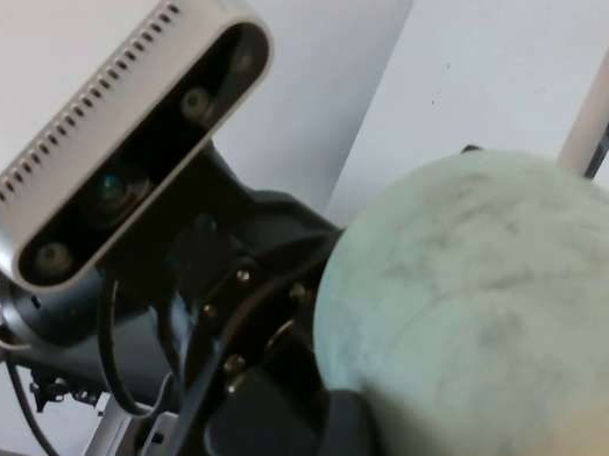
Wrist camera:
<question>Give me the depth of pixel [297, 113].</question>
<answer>156.0 cm</answer>
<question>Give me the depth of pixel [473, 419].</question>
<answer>8.9 cm</answer>
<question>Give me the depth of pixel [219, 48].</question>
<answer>19.3 cm</answer>
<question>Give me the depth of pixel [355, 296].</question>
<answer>12.2 cm</answer>
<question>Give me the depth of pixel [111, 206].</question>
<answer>20.1 cm</answer>
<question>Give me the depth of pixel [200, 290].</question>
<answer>18.9 cm</answer>
